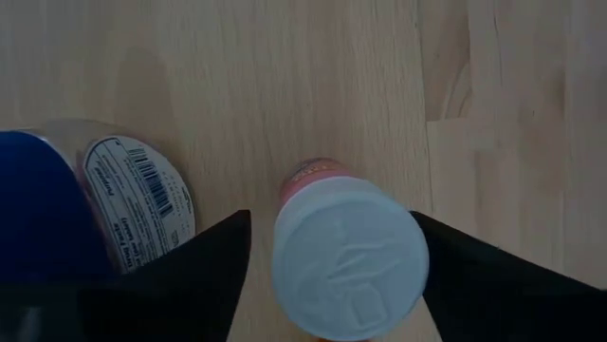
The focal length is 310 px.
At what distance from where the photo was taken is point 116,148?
3.75 inches

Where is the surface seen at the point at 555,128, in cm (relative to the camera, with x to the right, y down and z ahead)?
(24.7, -4.5, 30.0)

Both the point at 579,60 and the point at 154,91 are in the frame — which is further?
the point at 579,60

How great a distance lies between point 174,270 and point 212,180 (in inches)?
3.16

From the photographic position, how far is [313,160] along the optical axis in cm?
14.0

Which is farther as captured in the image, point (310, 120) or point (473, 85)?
point (473, 85)

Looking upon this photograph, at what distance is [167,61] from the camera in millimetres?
132

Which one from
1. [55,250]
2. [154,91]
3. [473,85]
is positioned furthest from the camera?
[473,85]

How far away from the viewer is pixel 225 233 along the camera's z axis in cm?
8.4

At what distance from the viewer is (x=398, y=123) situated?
143 millimetres

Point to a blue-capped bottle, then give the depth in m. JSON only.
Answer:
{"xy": [58, 218], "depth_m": 0.067}

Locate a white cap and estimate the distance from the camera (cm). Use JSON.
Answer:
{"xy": [348, 256], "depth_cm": 6.7}

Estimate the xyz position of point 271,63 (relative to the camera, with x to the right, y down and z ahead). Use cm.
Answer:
(-1.5, -4.9, 13.5)

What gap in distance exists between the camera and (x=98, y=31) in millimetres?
129

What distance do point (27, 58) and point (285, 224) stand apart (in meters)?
0.14

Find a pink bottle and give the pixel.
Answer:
(313,180)

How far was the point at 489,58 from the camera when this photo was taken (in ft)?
0.94

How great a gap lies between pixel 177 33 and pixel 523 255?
36.9 centimetres

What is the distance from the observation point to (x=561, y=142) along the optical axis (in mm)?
303

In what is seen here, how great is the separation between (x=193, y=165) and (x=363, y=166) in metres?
0.08
